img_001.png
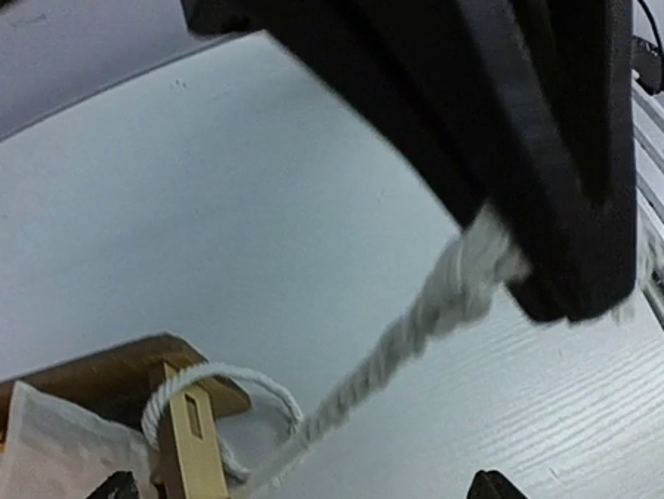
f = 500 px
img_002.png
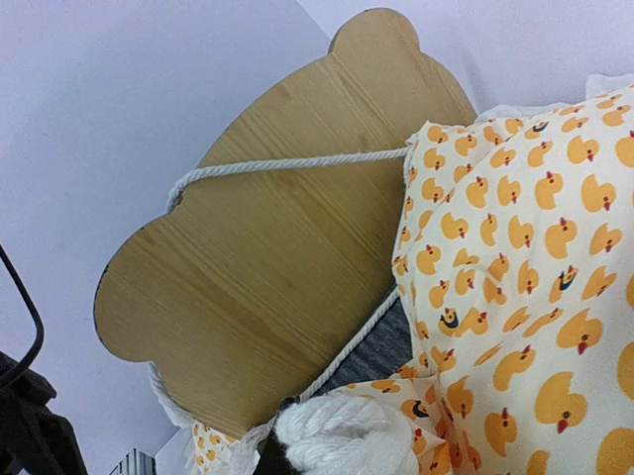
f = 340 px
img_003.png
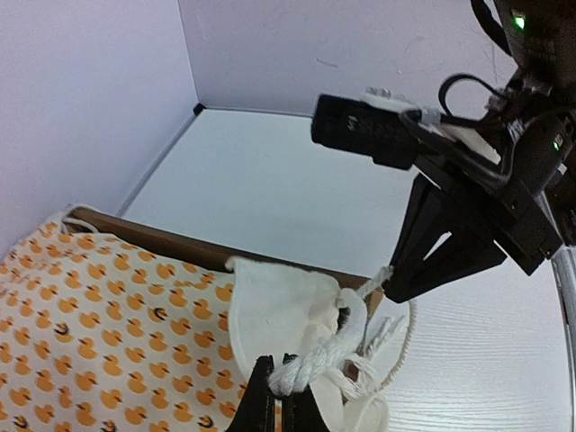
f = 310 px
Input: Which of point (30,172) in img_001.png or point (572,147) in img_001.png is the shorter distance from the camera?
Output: point (572,147) in img_001.png
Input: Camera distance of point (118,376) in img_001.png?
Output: 22.3 centimeters
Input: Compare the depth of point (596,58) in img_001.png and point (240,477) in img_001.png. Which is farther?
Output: point (240,477) in img_001.png
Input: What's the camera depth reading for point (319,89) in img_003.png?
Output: 60.3 centimeters
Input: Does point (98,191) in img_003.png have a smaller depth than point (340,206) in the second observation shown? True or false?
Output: false
